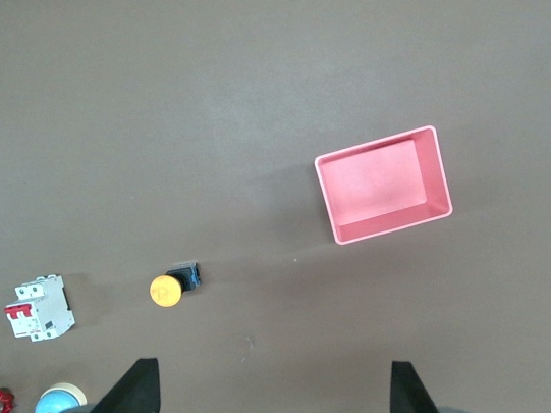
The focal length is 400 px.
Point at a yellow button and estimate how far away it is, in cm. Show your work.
Location: (165, 287)
Edge pixels: (150, 291), (181, 291)
Span in the image = 181 - 150 = 31 px
Real span ≈ 3.9 cm
Depth = focal length * real span / span in the image = 400 * 3.9 / 31 = 50.3 cm
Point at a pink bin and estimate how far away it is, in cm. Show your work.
Location: (385, 185)
Edge pixels: (373, 141), (397, 229)
Span in the image = sqrt((397 - 373)^2 + (229 - 141)^2) = 91 px
Real span ≈ 11.9 cm
Depth = focal length * real span / span in the image = 400 * 11.9 / 91 = 52.3 cm
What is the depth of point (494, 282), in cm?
55.5
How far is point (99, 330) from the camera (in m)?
0.567
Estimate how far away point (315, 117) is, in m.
0.518
